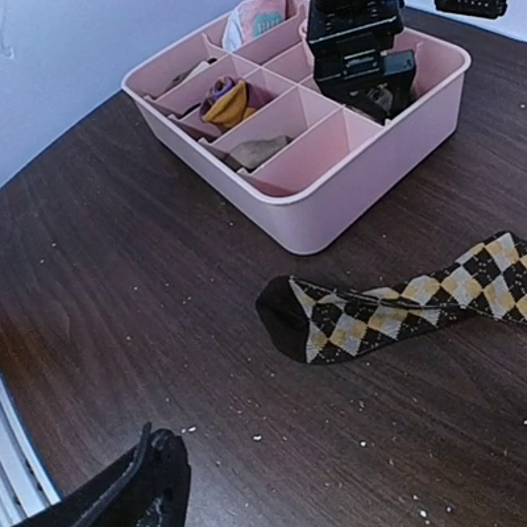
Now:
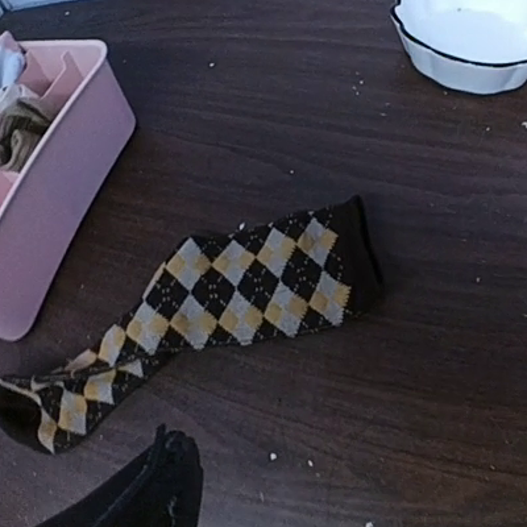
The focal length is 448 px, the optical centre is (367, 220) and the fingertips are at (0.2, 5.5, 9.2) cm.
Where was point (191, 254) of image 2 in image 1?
[508, 245]
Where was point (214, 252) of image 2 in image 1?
[522, 250]
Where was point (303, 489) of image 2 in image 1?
out of view
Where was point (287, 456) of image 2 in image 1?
out of view
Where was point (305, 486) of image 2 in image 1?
out of view
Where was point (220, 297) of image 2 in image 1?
[523, 285]
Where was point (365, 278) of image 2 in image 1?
out of view
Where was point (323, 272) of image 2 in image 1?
out of view
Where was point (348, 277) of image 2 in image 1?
out of view
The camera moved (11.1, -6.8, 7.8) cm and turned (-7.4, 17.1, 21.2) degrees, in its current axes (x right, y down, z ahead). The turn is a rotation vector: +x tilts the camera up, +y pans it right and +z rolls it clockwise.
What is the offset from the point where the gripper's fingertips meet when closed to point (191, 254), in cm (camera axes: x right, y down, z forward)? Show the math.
In image 1: (508, 245)
Lens distortion: too large to triangulate
Estimated depth ~ 26.9 cm
Right of the camera ~ -11.2 cm
Down from the camera ~ 2.2 cm
From the fingertips = (right, down, depth) - fingertips = (-11.2, 2.2, 26.9) - (0.2, 5.5, 9.2) = (-11.4, -3.3, 17.7) cm
Between the fingers? no
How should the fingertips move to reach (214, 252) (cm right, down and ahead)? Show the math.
In image 1: (522, 250)
Lens distortion: too large to triangulate
Estimated depth ~ 27.7 cm
Right of the camera ~ -9.9 cm
Down from the camera ~ 2.0 cm
From the fingertips = (right, down, depth) - fingertips = (-9.9, 2.0, 27.7) - (0.2, 5.5, 9.2) = (-10.1, -3.5, 18.5) cm
Between the fingers? no
